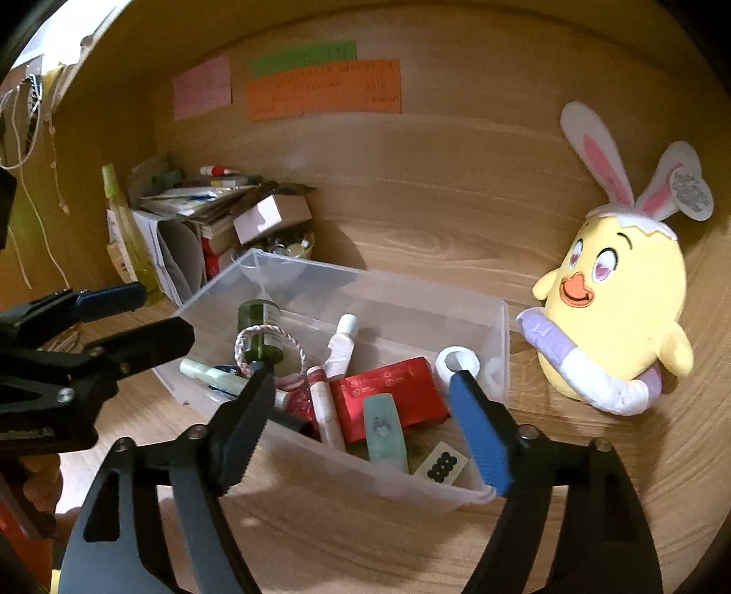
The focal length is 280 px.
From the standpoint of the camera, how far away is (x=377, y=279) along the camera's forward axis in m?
0.244

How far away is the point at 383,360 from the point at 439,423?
85mm

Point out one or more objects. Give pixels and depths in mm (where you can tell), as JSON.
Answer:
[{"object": "red pack", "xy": [398, 395], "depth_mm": 202}, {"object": "dark green bottle", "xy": [263, 329], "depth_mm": 225}, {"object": "white squeeze bottle", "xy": [343, 347], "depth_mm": 253}, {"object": "yellow-green spray bottle", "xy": [128, 238], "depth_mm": 279}, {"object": "clear plastic bin", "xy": [498, 334]}]

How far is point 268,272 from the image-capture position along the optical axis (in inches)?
11.41

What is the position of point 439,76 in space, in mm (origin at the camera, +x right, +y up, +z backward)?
(79, 227, -207)

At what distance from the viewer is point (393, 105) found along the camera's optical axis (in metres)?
0.243

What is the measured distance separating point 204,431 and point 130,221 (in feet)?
1.196

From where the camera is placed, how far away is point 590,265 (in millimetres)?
166

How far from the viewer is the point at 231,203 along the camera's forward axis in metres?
0.306

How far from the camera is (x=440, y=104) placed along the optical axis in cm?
22.6

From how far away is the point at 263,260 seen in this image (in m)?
0.282

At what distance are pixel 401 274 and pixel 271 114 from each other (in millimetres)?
274

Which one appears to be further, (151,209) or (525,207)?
(151,209)

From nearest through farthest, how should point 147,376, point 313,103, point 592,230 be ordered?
point 592,230, point 147,376, point 313,103

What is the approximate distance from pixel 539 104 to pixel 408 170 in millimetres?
166

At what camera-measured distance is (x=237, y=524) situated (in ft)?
0.462

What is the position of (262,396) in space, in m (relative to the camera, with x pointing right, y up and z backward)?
(-0.036, -0.034, -0.096)

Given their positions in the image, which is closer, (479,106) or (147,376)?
(479,106)
